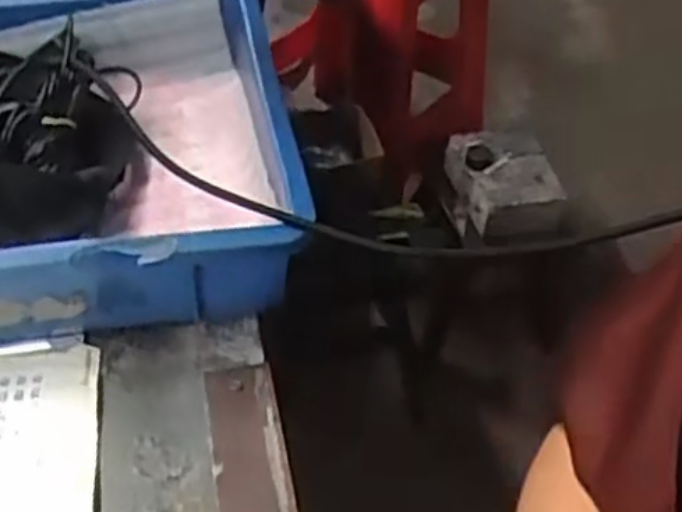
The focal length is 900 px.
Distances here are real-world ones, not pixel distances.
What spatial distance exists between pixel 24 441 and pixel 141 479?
0.220ft

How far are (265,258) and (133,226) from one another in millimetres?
146

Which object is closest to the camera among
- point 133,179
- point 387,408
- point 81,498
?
point 81,498

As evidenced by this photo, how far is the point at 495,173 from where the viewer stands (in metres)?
1.23

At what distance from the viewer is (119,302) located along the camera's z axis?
0.51 meters

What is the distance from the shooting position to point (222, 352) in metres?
0.53

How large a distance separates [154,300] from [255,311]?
62mm

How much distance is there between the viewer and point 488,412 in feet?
4.67

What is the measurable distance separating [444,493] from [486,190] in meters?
0.52

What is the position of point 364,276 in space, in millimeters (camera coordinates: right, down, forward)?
(30, 27, 1222)

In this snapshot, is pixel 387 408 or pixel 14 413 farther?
pixel 387 408

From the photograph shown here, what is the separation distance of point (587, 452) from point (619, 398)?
0.02 meters

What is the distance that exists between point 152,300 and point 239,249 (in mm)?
72

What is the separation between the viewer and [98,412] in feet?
1.61

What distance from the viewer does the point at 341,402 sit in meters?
1.37

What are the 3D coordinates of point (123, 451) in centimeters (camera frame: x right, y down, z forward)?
(-11.5, 10.3, 47.4)

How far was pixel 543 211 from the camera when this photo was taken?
1246 mm

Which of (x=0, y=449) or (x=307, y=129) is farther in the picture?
(x=307, y=129)

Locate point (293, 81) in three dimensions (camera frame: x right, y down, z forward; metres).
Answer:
(-0.101, -0.366, 1.866)

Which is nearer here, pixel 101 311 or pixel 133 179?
pixel 101 311

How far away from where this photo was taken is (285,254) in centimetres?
49.1

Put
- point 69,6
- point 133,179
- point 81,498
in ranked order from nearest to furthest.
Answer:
point 81,498, point 133,179, point 69,6

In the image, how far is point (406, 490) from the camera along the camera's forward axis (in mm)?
1454
